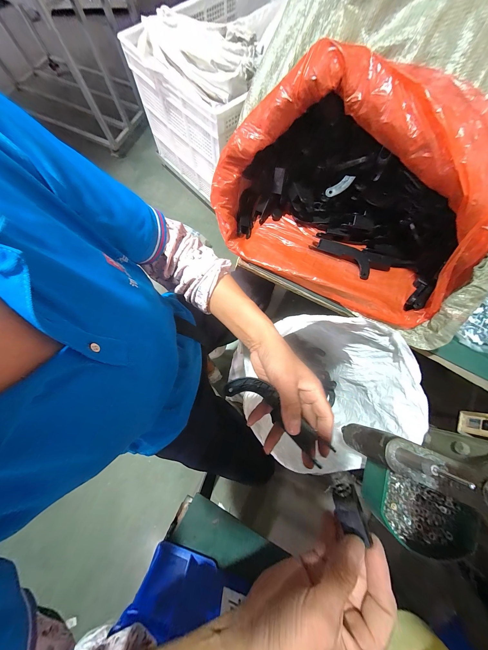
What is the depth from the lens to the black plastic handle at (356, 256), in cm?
49.4
